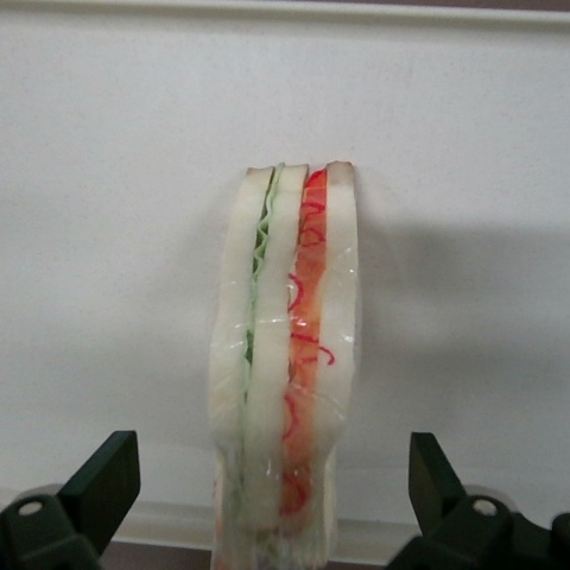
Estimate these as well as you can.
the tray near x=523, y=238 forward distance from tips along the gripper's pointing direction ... 2 inches.
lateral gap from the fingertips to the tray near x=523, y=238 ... 4 inches to the right.
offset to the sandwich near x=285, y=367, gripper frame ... 0 inches to the right, 1 inch up and 0 inches back.
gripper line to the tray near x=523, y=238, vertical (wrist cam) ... 3 inches up.
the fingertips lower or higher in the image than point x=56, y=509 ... Higher.
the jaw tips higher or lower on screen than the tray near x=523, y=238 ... Lower.
